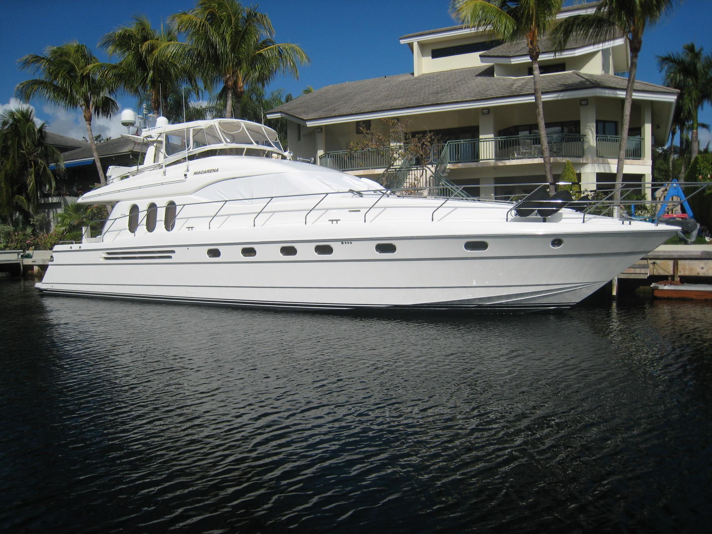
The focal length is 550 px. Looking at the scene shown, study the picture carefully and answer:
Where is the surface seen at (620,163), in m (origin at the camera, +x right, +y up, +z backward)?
(7.92, 3.10, -16.50)

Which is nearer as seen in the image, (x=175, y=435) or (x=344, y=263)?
(x=175, y=435)

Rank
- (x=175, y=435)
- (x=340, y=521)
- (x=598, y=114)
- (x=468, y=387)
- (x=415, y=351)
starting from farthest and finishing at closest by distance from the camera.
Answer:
(x=598, y=114) → (x=415, y=351) → (x=468, y=387) → (x=175, y=435) → (x=340, y=521)

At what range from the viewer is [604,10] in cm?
1623

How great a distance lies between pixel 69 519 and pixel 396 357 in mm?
4449

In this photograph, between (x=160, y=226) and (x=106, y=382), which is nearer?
(x=106, y=382)

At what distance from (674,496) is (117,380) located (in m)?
5.83

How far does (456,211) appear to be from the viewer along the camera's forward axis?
970cm

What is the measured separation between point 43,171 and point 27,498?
32.3 metres

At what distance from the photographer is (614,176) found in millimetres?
22906

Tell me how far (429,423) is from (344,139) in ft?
73.0

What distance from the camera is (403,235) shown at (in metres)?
9.43

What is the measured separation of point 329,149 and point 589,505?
77.2 ft

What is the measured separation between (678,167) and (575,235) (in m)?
43.3

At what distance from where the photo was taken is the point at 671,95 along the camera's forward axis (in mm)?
19953

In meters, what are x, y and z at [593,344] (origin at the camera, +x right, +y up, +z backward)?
(3.44, -1.12, -8.01)

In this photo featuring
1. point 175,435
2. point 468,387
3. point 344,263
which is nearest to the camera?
point 175,435

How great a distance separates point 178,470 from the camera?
4316 mm

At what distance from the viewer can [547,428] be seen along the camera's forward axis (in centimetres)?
495

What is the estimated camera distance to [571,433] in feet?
15.9

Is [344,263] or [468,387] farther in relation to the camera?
[344,263]

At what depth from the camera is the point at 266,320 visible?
10.3 metres

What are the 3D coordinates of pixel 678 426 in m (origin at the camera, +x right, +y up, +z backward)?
(2.91, -1.43, -4.97)
